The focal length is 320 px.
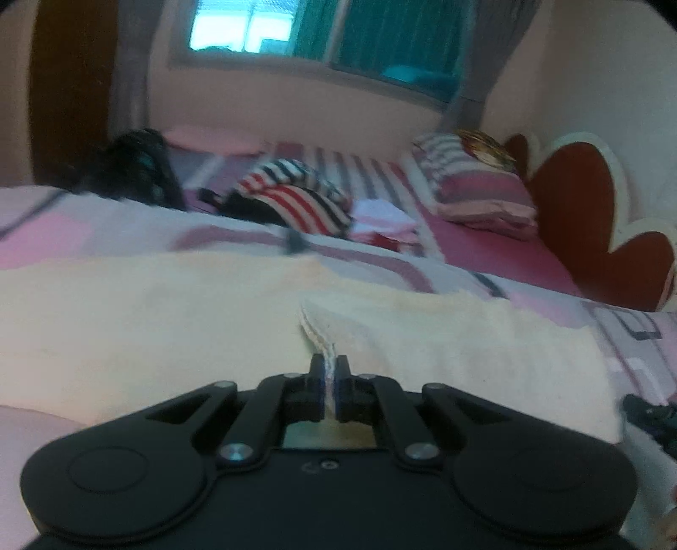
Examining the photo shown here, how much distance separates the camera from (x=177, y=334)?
0.186m

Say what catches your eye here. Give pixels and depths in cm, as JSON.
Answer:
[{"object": "cream-coloured garment", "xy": [177, 322], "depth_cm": 19.4}, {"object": "dark bag", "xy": [131, 169], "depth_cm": 55.1}]

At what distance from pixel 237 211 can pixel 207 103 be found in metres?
1.165

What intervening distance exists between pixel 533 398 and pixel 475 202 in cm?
110.2

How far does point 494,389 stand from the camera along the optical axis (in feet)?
0.688

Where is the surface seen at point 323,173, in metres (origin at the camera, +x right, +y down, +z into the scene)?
(-0.036, -0.492, 1.285)

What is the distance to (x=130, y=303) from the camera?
0.192 metres

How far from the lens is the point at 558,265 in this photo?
112.3 cm

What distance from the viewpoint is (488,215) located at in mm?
1144

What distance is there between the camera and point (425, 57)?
4.495 feet

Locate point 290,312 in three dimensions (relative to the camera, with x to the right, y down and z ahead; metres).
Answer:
(-0.031, 0.017, 0.228)

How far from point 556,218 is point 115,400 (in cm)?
163.5

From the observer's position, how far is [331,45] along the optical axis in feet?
4.354

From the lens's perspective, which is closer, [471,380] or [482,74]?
[471,380]

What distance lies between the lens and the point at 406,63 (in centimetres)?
139.5

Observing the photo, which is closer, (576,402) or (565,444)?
(565,444)

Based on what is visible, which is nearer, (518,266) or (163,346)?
(163,346)

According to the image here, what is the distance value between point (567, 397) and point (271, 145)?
1596mm
